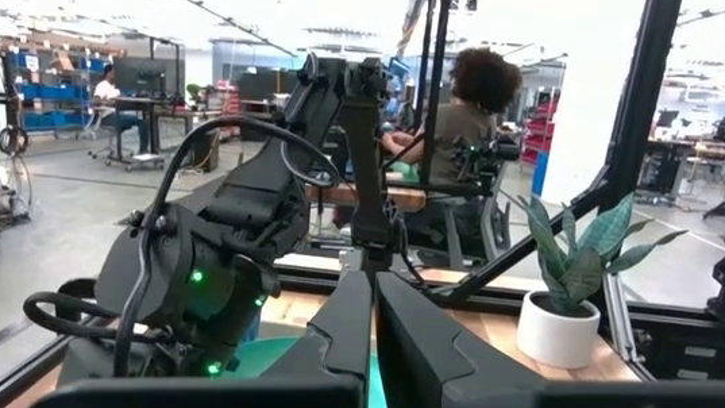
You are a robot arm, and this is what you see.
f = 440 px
Question: Measured from the camera, is the spot at column 659, row 193 farther than the spot at column 616, row 222?
A. No B. Yes
Answer: B

Question: Depth estimate for the spot at column 235, row 8, please.
A. 3.23 m B. 5.31 m
Answer: B

Question: How much distance separates the camera from the spot at column 697, row 60?
A. 2.67 m B. 0.87 m C. 4.67 m D. 1.53 m
Answer: C

Question: Which one is more in the foreground, the spot at column 488, row 351 or the spot at column 689, row 88?
A. the spot at column 689, row 88 B. the spot at column 488, row 351
Answer: B

